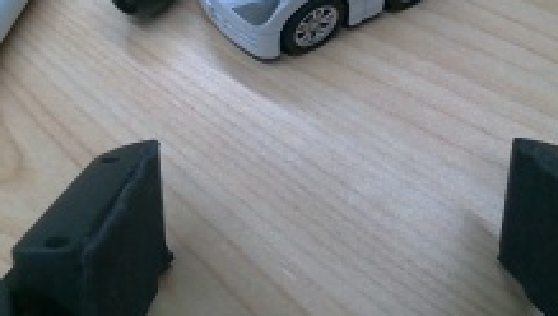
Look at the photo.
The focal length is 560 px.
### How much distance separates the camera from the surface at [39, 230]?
6.5 centimetres

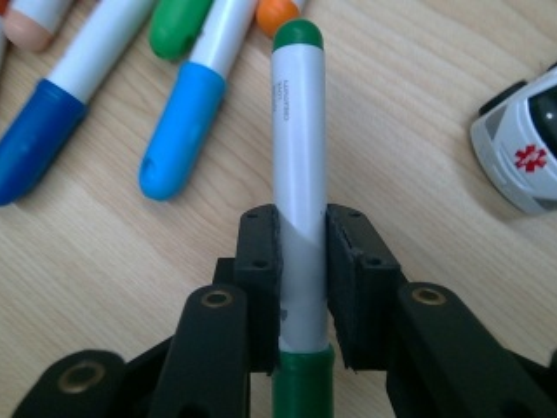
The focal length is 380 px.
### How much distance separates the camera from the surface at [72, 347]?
13.2 centimetres

